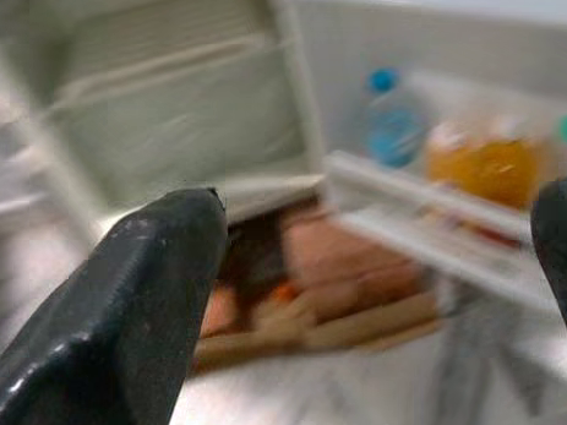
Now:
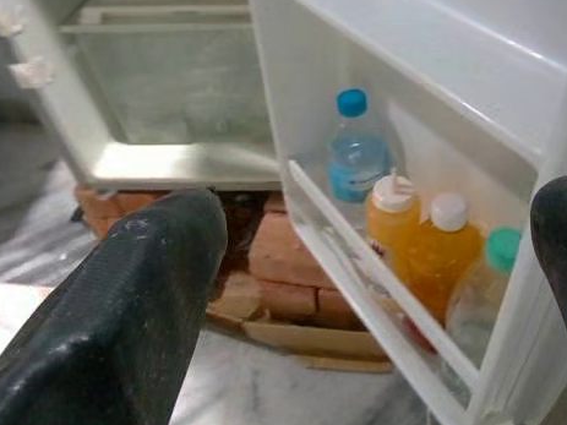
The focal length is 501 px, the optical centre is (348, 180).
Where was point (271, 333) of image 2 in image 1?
[326, 334]
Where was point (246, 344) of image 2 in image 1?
[307, 356]
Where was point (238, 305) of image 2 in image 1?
[284, 326]
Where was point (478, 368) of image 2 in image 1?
out of view
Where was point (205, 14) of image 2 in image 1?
[188, 58]
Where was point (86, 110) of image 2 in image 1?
[85, 185]
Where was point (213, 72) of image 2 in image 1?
[203, 112]
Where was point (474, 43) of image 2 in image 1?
out of view
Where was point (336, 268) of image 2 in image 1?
[397, 232]
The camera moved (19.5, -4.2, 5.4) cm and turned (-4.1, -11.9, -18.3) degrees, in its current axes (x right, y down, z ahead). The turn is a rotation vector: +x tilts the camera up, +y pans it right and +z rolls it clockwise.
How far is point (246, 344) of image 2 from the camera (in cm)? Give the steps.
In image 1: (307, 356)
Lens distortion: small
With the camera's turn undone = (307, 356) rotated by (4.1, 11.9, 18.3) degrees = (363, 311)
Shift in x = 363 - 246 = 117 px
Pixels from centre = 363 - 348 = 15 px
Depth = (focal length · move right - pixels from centre · move ahead) / shift = (501 · 19.5 - 15 · 5.4) / 117 = (9769.5 - 81) / 117 = 9688.5 / 117 = 82.8 cm
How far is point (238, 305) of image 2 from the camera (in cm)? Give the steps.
In image 1: (284, 326)
Lens distortion: small
With the camera's turn undone = (284, 326) rotated by (4.1, 11.9, 18.3) degrees = (351, 276)
Shift in x = 351 - 238 = 113 px
Pixels from centre = 351 - 348 = 3 px
Depth = (focal length · move right - pixels from centre · move ahead) / shift = (501 · 19.5 - 3 · 5.4) / 113 = (9769.5 - 16.2) / 113 = 9753.3 / 113 = 86.3 cm
